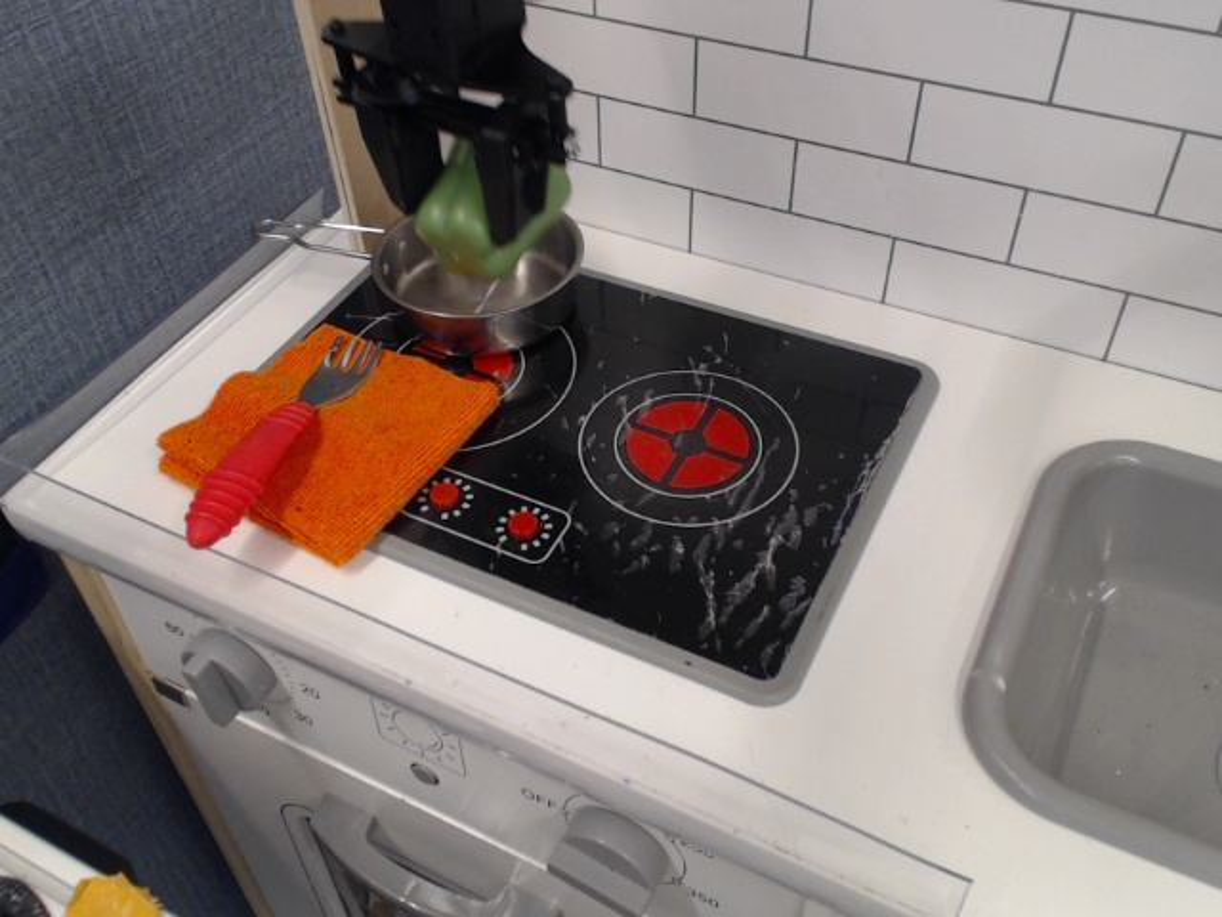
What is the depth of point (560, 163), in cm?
40.4
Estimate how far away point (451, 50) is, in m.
0.384
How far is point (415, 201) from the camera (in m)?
0.455
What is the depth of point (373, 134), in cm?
42.8
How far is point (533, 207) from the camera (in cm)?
44.4
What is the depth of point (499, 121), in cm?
40.1
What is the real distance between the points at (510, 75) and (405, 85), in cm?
5.4
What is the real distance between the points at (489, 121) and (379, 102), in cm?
4.4
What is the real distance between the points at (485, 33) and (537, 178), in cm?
5.8
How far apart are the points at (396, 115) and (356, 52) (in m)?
0.025
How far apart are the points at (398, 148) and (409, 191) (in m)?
0.020
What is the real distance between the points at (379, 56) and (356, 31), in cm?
2.0
